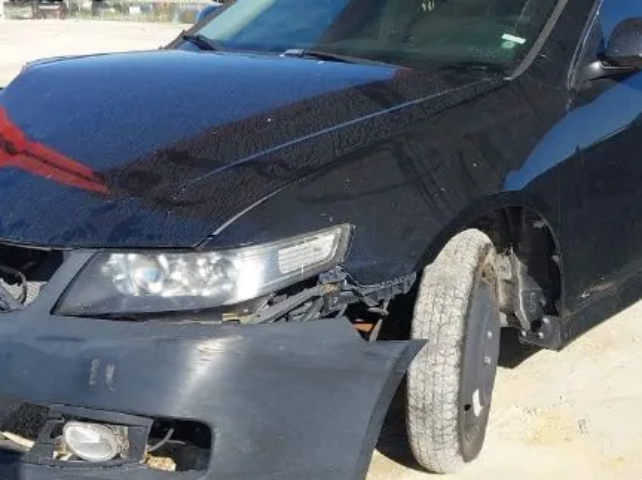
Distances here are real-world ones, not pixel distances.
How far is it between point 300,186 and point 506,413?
1.44 m

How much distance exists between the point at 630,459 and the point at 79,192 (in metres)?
1.84

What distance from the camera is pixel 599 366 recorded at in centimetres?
391

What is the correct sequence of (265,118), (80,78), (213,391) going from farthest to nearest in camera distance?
(80,78) > (265,118) > (213,391)

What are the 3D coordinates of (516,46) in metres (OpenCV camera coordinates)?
(0.61, -0.60, 3.27)

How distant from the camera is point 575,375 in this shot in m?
3.83

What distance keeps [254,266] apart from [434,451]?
3.00ft

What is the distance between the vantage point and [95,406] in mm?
2331

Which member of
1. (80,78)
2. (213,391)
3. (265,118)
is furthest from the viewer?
(80,78)

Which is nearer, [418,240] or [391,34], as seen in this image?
[418,240]

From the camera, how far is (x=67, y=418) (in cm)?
240

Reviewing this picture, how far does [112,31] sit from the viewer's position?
25.8 meters

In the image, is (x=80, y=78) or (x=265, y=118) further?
(x=80, y=78)

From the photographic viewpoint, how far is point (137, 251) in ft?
7.90

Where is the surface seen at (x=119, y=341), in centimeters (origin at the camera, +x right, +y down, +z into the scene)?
(-44, 22, 232)

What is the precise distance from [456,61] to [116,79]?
106 cm

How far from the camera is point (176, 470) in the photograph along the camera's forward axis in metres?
2.38

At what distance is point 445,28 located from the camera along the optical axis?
11.4 feet

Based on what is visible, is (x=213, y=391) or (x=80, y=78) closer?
(x=213, y=391)

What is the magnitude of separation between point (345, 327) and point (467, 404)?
2.33ft

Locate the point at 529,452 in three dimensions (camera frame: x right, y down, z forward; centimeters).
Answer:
(66, 67, 327)

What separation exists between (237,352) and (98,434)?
0.38 metres

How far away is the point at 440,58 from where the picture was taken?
10.9ft
